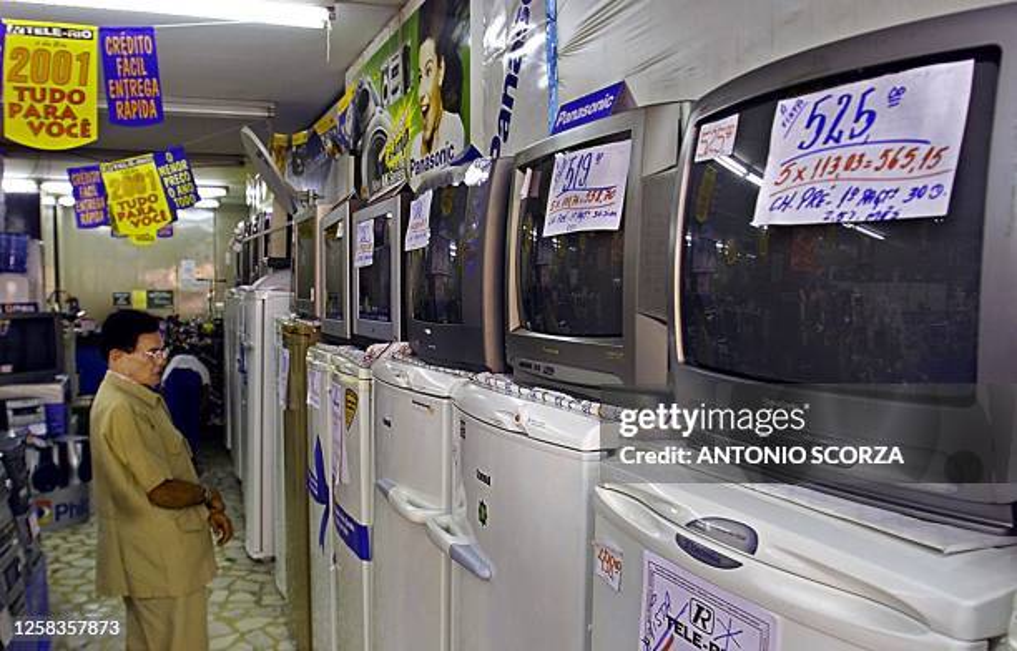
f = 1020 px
How far is the large television screen at 835,266 from where the picture was taken? Use meters. Round it. Just the number.
=> 1.2
How far is the handwritten price tag at 868,150 from where the picture was taken? Use meters. Round it. Just the number.
=> 1.2
How far is point 753,206 from where the picture was taken? Use meters. Round it. Just the number.
=> 1.3
How far is point 820,444 from where the picture was taken? Use meters. Round it. Just the number.
=> 1.3
How far is the crt television at 595,269 from where the picture was taken? Use meters. Round it. Just the number.
=> 1.7
How far is point 861,397 from where the picture was taken? Use meters. Round it. Just the number.
=> 1.2
Point 537,356: more than 1.2m from the lens or not? Yes or no?
=> yes
